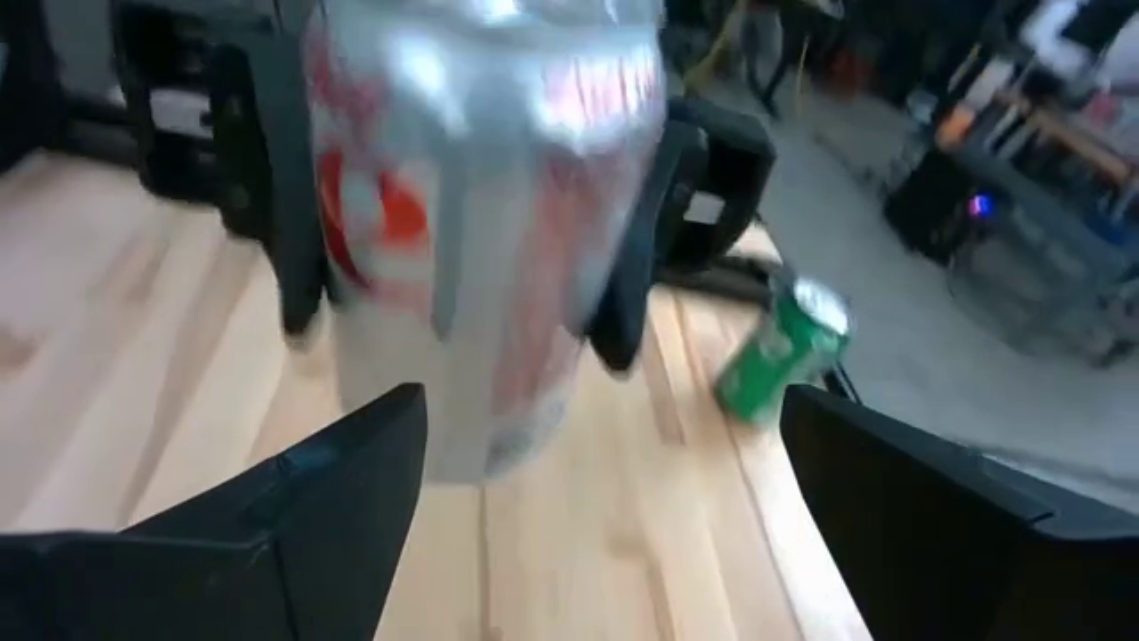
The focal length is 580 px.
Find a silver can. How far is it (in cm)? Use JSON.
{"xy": [488, 100], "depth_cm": 7.9}
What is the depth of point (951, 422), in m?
2.07
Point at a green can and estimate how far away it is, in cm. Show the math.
Position in the image: (792, 348)
Opposite edges: (744, 419), (830, 289)
Size in pixels = sqrt((830 - 744)^2 + (419 - 289)^2) = 156 px
True size: about 12.7 cm
Depth = focal length * true size / size in pixels = 580 * 12.7 / 156 = 47.2 cm
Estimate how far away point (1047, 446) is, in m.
2.17
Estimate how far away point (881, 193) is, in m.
3.69
